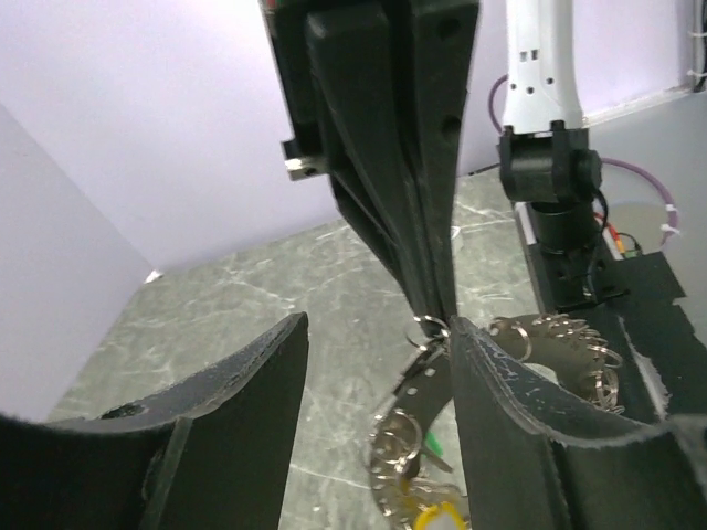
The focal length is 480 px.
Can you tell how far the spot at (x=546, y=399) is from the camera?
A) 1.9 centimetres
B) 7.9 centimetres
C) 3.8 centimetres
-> B) 7.9 centimetres
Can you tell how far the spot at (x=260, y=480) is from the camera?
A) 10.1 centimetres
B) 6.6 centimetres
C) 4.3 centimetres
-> A) 10.1 centimetres
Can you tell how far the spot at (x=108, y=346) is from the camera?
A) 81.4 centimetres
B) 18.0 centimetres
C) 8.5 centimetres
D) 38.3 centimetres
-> A) 81.4 centimetres
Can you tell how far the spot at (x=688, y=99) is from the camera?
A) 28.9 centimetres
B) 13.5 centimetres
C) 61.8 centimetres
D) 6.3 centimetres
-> C) 61.8 centimetres
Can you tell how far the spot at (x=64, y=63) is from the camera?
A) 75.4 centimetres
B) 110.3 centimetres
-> A) 75.4 centimetres
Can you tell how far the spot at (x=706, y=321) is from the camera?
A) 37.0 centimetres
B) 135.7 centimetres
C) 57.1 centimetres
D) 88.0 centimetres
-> A) 37.0 centimetres
